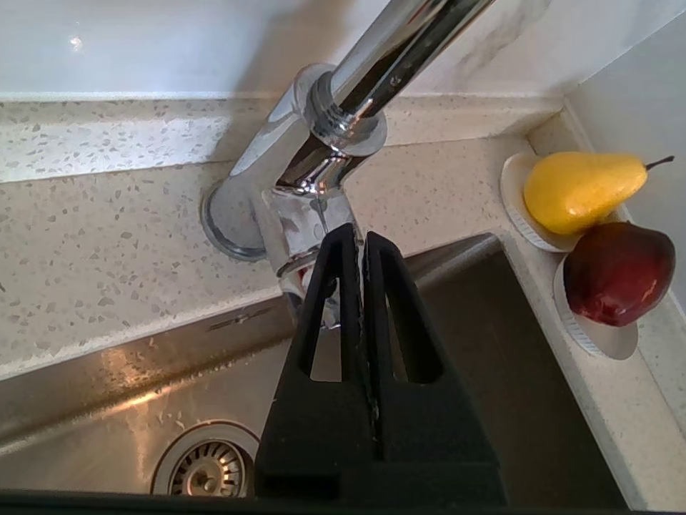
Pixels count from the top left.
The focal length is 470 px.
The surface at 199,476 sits 0.414 m from the camera.
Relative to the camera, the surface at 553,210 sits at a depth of 0.445 m.
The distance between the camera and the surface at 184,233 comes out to 0.268 m.
